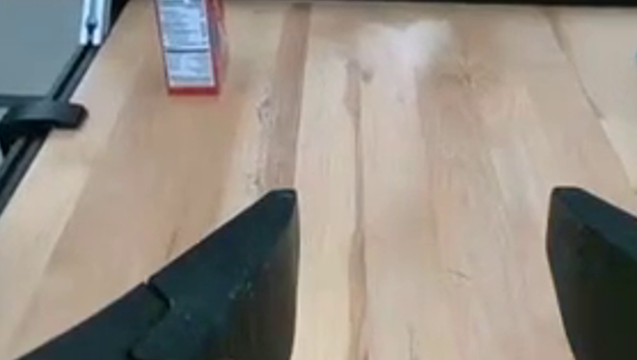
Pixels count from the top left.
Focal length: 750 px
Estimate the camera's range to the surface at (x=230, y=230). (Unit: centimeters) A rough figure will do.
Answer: 9 cm
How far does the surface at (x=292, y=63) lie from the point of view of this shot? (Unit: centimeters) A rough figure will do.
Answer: 64 cm
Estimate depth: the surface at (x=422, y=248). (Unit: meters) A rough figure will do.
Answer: 0.46 m
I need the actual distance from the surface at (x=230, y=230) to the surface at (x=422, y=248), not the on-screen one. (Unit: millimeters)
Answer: 381 mm
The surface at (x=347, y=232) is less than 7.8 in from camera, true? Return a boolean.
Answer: False
